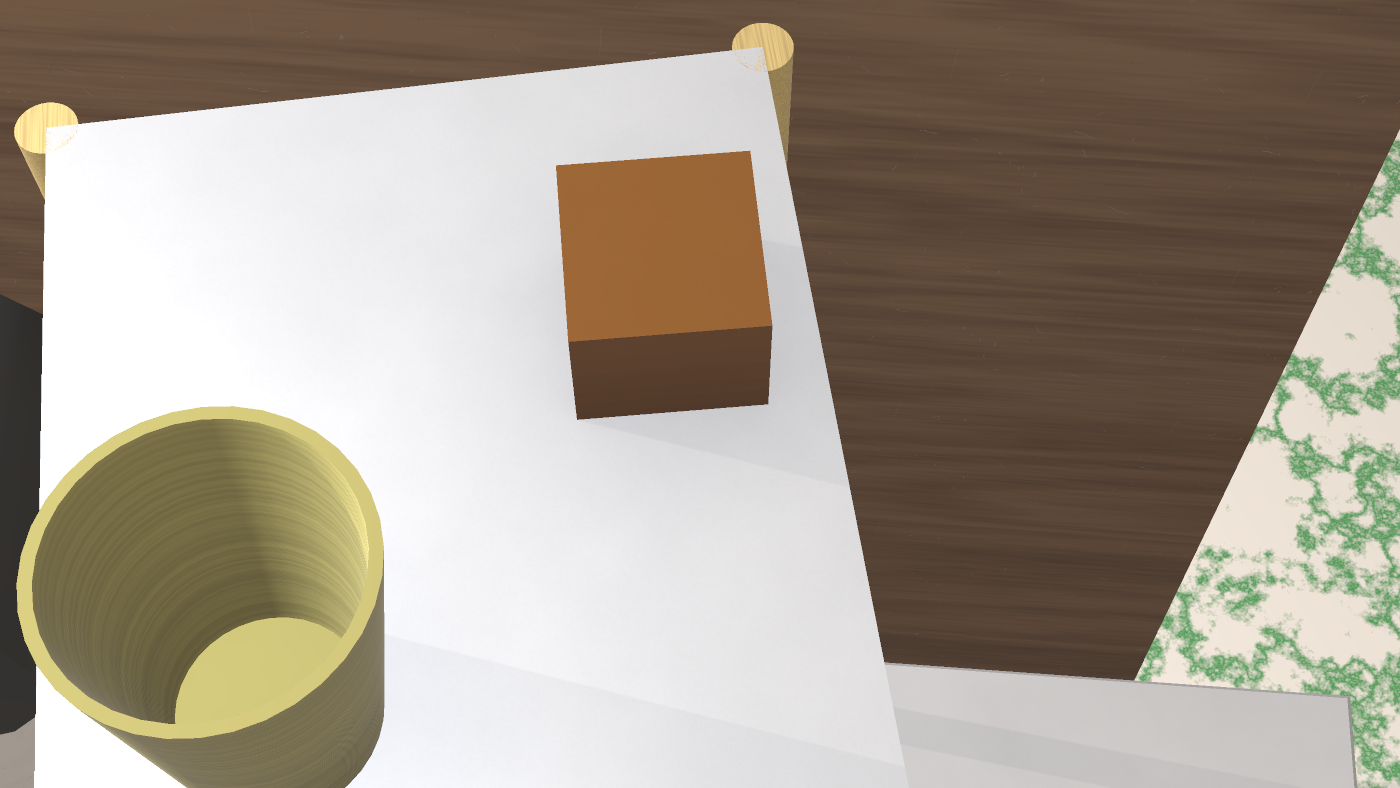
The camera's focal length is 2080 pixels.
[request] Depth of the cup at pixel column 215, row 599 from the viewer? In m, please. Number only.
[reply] 0.480
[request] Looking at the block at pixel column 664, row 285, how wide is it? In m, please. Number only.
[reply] 0.048
